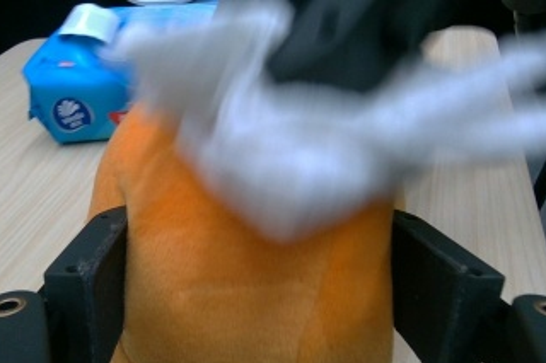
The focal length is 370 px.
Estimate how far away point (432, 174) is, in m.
0.227
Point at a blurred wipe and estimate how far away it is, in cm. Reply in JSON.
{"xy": [302, 161], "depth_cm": 5.8}
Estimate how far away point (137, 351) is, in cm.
8.0
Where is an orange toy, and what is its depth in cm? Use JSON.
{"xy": [243, 299], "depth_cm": 7.0}
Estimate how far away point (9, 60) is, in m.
0.505
